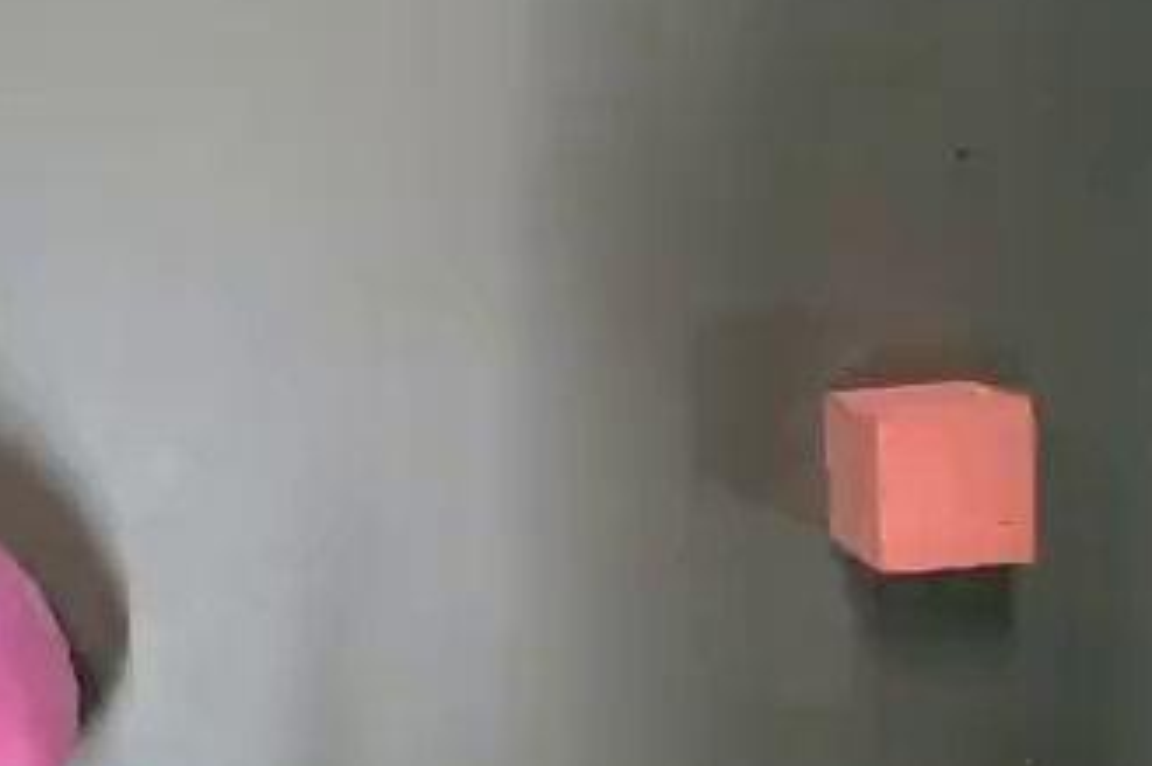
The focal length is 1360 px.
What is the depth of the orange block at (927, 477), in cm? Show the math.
Physical size ≈ 7.6 cm
Opposite edges: (831, 477), (1034, 477)
Size in the image = 1034 − 831 = 203 px
Depth = focal length × physical size / size in the image = 1360 × 7.6 / 203 = 50.9 cm
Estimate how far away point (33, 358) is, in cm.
56.4
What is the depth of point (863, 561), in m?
0.573
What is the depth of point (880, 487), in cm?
50.7
